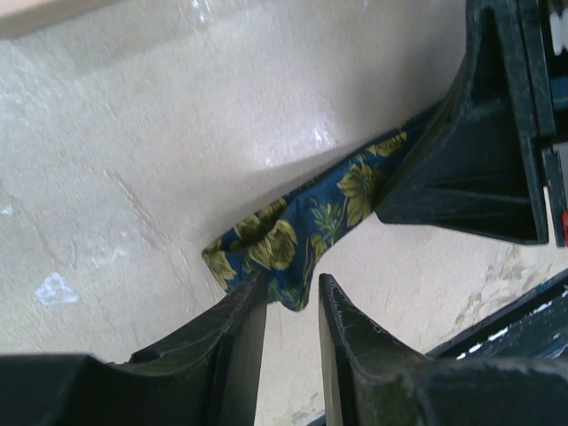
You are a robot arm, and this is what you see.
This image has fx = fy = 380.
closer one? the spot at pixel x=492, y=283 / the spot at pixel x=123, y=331 the spot at pixel x=123, y=331
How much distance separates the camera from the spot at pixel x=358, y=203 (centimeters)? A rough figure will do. ~19 centimetres
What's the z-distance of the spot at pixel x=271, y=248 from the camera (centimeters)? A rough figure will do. ~15 centimetres
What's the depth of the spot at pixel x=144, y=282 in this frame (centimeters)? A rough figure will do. ~19 centimetres
